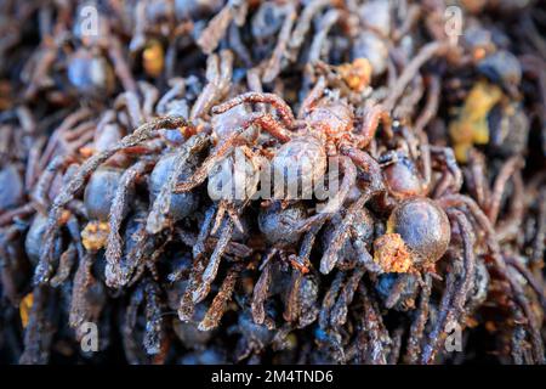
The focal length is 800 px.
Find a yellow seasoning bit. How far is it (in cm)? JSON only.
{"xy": [473, 119], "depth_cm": 21.8}
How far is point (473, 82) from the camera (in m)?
0.22
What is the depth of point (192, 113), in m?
0.19
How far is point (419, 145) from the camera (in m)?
0.20
